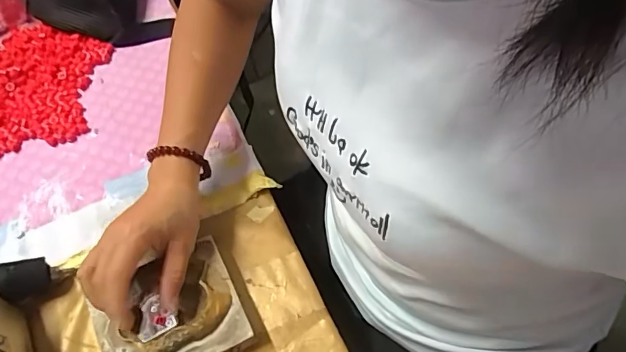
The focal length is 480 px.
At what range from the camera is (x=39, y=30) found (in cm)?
64.6

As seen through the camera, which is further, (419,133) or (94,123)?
(94,123)

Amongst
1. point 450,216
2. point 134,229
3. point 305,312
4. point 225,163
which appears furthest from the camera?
point 225,163

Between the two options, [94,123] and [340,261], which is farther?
[94,123]

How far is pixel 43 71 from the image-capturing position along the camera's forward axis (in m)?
0.60

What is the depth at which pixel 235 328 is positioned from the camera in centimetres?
39.6

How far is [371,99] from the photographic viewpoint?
0.24 m

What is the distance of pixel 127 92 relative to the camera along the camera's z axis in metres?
0.59

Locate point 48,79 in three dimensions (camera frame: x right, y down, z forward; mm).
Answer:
(-319, -117, 596)

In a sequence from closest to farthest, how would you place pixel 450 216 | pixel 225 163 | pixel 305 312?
pixel 450 216 < pixel 305 312 < pixel 225 163

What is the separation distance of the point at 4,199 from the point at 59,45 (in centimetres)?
22.2

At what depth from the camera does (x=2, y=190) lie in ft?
1.70

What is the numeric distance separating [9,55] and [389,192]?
1.938ft

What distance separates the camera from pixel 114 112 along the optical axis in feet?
1.86

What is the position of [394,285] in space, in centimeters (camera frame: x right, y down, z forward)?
(6.5, 8.7, 37.8)

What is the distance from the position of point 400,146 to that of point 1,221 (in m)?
0.45

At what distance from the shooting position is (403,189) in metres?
0.23

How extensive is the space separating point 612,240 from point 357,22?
144mm

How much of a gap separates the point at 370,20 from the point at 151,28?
1.643 ft

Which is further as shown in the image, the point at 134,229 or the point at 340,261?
the point at 340,261

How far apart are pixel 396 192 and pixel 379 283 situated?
19.3 centimetres

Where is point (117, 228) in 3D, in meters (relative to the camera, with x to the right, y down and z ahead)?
(-0.159, 0.043, 0.396)

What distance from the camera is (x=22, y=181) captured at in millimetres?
522
